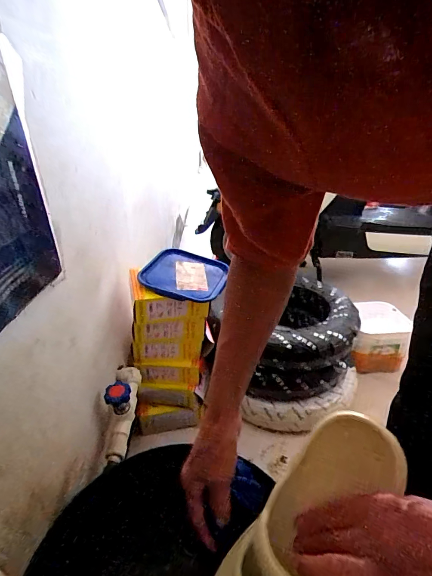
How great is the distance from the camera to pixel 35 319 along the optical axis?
42.9 centimetres

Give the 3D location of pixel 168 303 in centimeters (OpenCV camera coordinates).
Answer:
(-11.1, 3.6, 74.5)

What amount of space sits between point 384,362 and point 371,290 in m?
1.591

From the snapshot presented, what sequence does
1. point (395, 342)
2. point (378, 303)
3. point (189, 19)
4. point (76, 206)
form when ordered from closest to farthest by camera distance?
point (76, 206)
point (395, 342)
point (378, 303)
point (189, 19)

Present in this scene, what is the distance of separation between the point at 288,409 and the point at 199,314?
14.26 inches

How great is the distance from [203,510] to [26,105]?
546mm

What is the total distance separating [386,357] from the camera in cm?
105.7

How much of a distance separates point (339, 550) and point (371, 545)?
0.080ft

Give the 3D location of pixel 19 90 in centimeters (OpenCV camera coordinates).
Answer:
(-24.9, -25.0, 40.2)

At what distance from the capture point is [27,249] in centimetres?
41.4

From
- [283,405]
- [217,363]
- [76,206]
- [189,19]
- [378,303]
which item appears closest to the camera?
[217,363]

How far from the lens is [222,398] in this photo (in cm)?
36.5

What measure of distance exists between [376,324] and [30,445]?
1178 millimetres

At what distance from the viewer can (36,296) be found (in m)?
0.426

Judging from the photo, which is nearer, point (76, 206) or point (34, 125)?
point (34, 125)

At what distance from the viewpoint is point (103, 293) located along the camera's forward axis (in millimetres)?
721

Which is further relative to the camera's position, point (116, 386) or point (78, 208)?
point (116, 386)

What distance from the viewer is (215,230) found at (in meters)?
1.647

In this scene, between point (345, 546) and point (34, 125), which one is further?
point (34, 125)

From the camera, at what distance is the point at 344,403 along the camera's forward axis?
2.934 ft

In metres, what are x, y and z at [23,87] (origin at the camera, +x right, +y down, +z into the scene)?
(-0.253, -0.264, 0.417)

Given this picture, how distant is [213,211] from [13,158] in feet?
3.961

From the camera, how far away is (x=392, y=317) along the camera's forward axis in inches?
46.42
